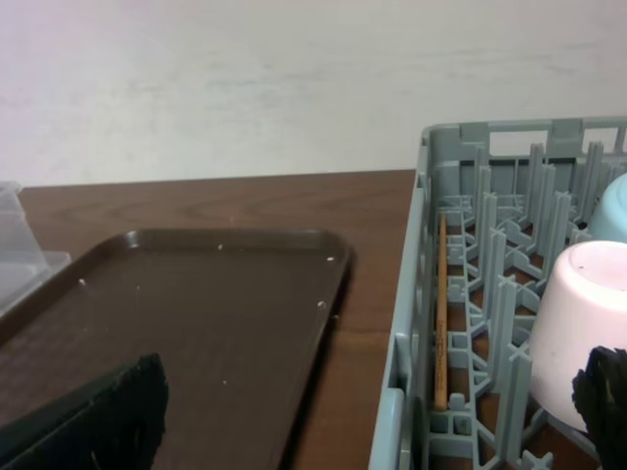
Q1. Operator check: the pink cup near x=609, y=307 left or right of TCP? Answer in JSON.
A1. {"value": "right"}

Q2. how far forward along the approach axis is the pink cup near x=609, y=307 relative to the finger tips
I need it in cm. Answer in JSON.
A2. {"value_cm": 9.4}

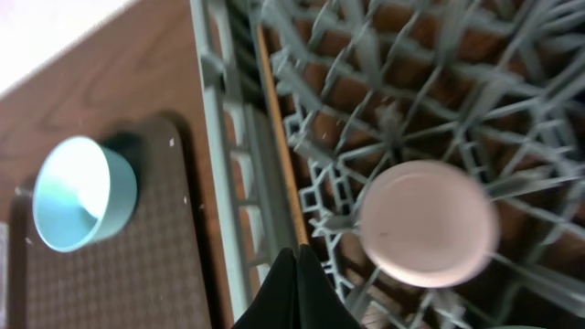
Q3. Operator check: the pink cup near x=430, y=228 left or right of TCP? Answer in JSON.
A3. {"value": "right"}

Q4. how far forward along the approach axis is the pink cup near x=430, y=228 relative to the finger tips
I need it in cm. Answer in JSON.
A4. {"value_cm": 3.8}

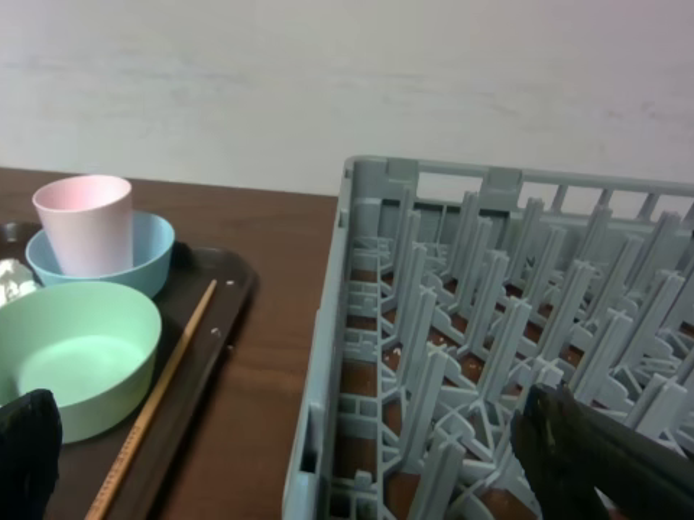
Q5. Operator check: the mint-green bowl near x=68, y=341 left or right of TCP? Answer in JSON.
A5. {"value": "left"}

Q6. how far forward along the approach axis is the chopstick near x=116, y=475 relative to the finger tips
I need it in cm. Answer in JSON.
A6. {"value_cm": 11.0}

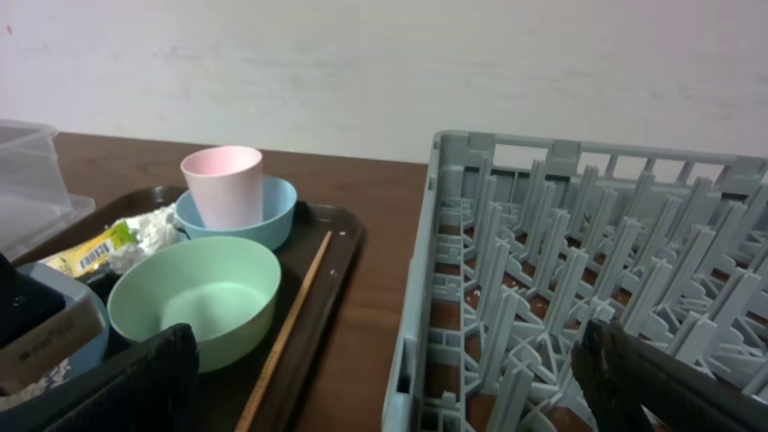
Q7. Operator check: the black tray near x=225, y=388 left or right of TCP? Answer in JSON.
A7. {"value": "left"}

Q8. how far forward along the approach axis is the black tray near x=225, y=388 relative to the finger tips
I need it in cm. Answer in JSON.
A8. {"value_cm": 11.8}

